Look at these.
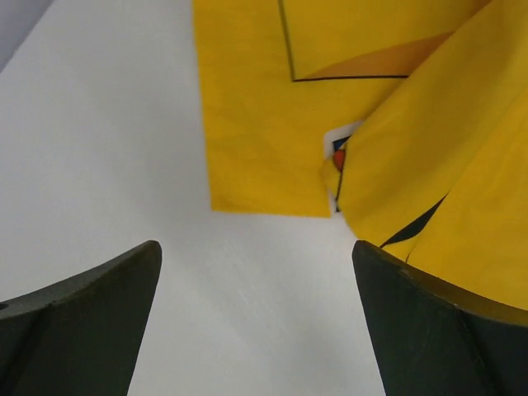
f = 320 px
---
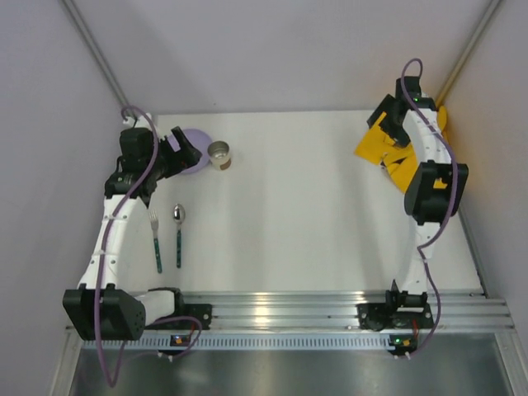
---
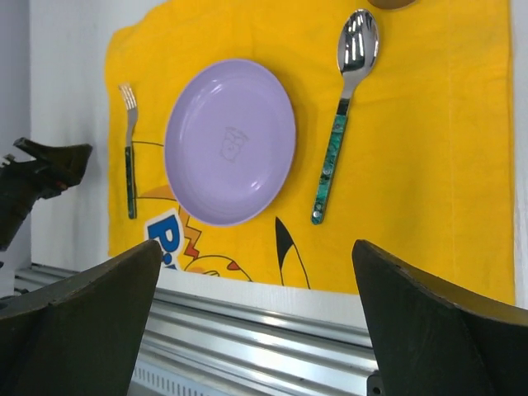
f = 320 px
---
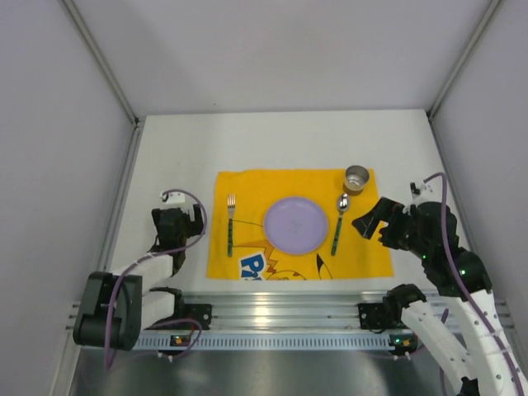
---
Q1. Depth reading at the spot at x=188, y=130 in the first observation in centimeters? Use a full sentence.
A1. Relative to the camera, the spot at x=188, y=130 in the first observation sits at a depth of 25.9 centimetres.

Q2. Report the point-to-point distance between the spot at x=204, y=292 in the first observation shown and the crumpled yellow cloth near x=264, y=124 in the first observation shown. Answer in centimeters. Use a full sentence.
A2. The actual distance between the spot at x=204, y=292 in the first observation shown and the crumpled yellow cloth near x=264, y=124 in the first observation shown is close to 16.7 centimetres.

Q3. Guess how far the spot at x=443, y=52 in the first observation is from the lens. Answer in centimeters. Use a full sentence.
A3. Looking through the camera, the spot at x=443, y=52 in the first observation is about 18.3 centimetres away.

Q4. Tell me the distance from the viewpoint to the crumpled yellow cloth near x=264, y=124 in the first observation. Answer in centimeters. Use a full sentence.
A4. The crumpled yellow cloth near x=264, y=124 in the first observation lies at roughly 24.0 centimetres from the camera.

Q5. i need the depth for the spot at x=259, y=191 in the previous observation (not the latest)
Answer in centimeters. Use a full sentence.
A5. Relative to the camera, the spot at x=259, y=191 in the previous observation (not the latest) sits at a depth of 38.0 centimetres.

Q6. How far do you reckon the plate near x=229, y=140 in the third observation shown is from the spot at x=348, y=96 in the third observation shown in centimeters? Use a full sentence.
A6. distance from the plate near x=229, y=140 in the third observation shown to the spot at x=348, y=96 in the third observation shown is roughly 15.5 centimetres

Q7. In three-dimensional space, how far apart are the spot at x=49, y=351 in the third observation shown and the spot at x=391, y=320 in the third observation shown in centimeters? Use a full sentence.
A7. The vector from the spot at x=49, y=351 in the third observation shown to the spot at x=391, y=320 in the third observation shown has a length of 9.7 centimetres.

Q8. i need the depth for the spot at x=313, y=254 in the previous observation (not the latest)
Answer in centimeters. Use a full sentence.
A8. The estimated depth of the spot at x=313, y=254 in the previous observation (not the latest) from the camera is 34.9 centimetres.

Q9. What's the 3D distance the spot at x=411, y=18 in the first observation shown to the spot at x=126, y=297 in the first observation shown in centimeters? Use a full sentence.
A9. Taking depth into account, the spot at x=411, y=18 in the first observation shown and the spot at x=126, y=297 in the first observation shown are 22.1 centimetres apart.

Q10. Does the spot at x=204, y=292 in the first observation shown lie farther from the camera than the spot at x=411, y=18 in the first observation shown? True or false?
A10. True

